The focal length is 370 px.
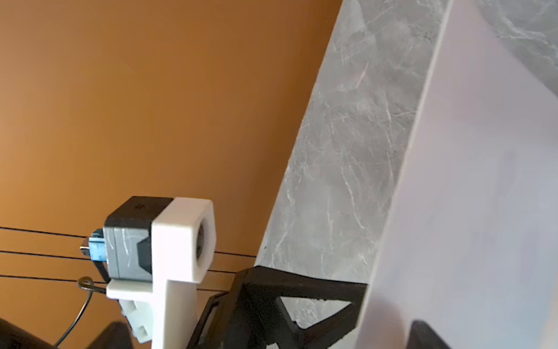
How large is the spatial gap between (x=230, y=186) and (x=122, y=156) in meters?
0.18

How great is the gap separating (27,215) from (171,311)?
0.46 meters

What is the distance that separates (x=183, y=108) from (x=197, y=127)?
0.04 meters

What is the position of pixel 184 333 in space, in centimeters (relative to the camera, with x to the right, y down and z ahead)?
(-5.0, 7.7, 20.2)

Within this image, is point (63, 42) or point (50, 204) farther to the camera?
point (50, 204)

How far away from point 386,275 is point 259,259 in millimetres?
548

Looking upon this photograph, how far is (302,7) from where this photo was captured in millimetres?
560

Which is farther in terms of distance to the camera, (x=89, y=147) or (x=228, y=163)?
(x=228, y=163)

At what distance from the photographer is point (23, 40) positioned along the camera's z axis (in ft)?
1.46

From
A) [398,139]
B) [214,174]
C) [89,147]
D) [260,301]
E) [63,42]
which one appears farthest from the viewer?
[214,174]

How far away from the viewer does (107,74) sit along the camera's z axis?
0.49 metres

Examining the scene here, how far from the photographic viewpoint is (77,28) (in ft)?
1.51

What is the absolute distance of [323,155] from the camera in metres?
0.52

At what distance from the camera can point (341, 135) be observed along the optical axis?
48.8 cm

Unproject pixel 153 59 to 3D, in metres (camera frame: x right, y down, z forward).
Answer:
(-0.182, -0.155, 0.510)

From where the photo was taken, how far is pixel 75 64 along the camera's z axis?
475 mm

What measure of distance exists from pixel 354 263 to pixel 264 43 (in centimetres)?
32.9

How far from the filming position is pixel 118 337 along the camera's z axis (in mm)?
95

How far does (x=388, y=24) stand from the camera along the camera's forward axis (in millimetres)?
440

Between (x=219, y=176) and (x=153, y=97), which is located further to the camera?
(x=219, y=176)

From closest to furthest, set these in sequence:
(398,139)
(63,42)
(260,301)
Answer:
(260,301), (398,139), (63,42)

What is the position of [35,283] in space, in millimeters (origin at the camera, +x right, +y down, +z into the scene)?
(-370, 150, 562)

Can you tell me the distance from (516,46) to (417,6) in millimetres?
133
